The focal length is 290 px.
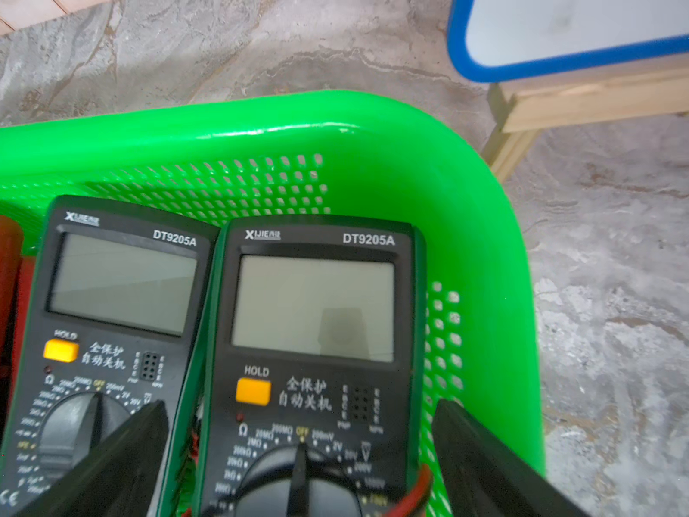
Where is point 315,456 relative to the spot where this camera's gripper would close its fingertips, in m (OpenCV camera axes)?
(0.003, 0.016, 0.008)

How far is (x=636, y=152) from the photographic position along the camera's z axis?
20.1cm

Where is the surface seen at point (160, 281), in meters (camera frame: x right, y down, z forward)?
(-0.086, 0.010, 0.124)

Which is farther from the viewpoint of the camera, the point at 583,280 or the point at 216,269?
the point at 583,280

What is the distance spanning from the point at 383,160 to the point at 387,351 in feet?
0.230

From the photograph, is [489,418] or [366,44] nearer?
[489,418]

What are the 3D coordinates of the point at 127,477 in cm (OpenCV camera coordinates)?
(-5.4, 5.1, 6.6)

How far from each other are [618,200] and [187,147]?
244 millimetres

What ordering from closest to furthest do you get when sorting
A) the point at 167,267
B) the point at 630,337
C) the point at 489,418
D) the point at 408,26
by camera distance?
the point at 489,418, the point at 167,267, the point at 630,337, the point at 408,26

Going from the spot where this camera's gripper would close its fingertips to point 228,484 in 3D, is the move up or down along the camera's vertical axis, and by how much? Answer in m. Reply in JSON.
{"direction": "down", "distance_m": 0.027}

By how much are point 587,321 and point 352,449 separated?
16.8 cm

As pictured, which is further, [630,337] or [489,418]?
[630,337]

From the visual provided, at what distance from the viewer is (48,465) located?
11.3 cm

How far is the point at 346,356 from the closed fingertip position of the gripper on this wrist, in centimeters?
2.5

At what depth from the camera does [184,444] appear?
0.127 meters

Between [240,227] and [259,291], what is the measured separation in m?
0.027

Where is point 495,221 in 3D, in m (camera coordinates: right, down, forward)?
(0.049, -0.012, 0.105)

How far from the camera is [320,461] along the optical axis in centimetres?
10.2

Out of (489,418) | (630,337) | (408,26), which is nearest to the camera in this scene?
(489,418)

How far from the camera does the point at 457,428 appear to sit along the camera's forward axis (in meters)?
0.093

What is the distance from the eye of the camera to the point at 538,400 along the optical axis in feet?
0.328

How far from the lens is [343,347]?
11.0 centimetres

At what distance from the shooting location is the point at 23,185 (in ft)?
0.414

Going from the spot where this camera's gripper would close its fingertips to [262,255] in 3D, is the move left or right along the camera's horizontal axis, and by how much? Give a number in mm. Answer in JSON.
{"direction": "left", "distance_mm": 21}

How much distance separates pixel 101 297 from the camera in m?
0.119

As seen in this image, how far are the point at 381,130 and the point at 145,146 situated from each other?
9.9cm

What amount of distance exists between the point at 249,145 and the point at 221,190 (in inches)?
1.43
